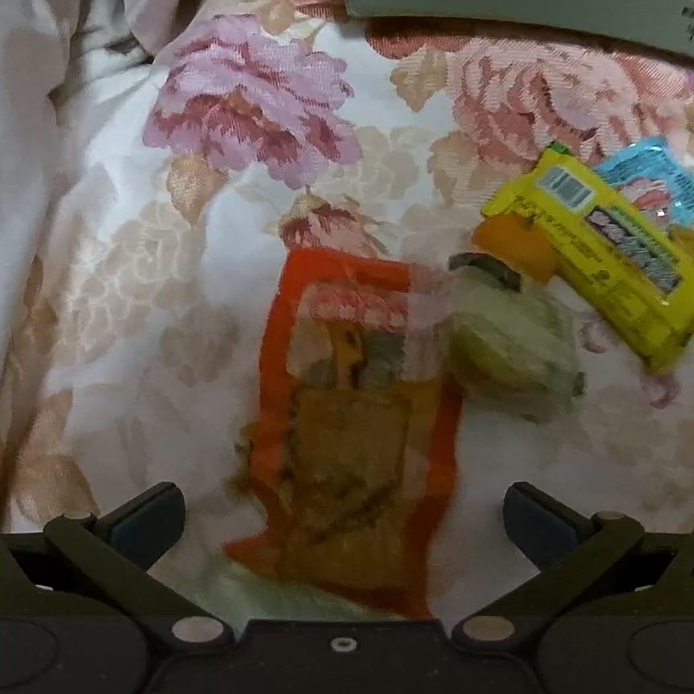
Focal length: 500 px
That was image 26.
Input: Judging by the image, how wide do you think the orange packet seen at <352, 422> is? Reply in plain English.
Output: It measures about 6.5 centimeters.
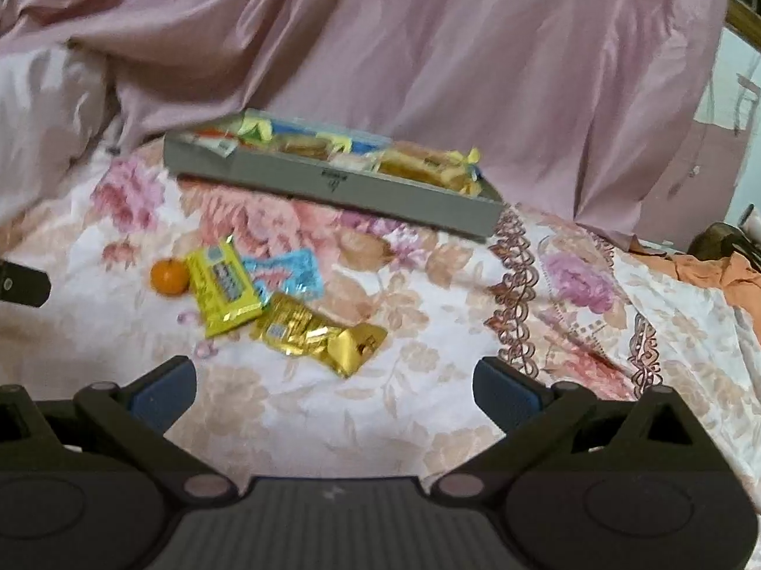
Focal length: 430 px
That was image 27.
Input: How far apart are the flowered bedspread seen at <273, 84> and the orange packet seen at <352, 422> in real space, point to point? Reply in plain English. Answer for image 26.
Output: They're about 16.8 centimeters apart.
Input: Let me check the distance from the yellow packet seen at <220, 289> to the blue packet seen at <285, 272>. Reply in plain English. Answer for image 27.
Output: Estimated: 6.5 centimeters.
